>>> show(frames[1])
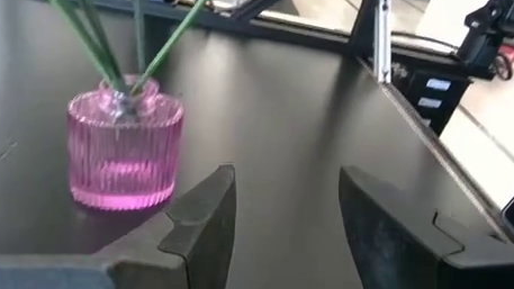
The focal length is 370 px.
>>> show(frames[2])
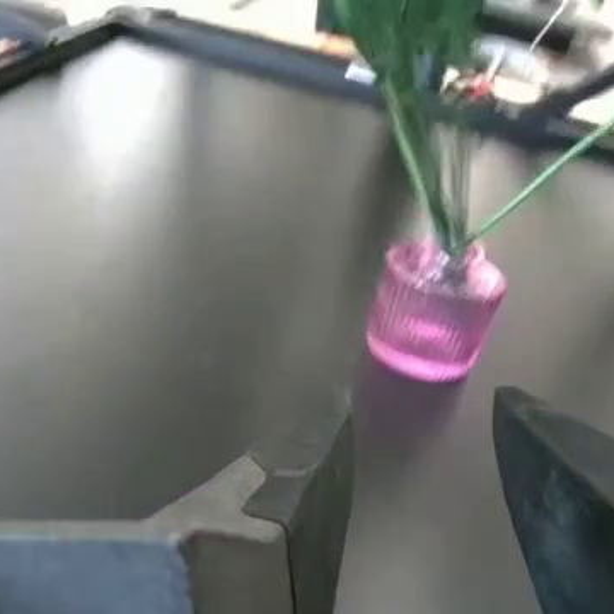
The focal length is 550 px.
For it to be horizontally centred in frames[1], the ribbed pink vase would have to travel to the right.
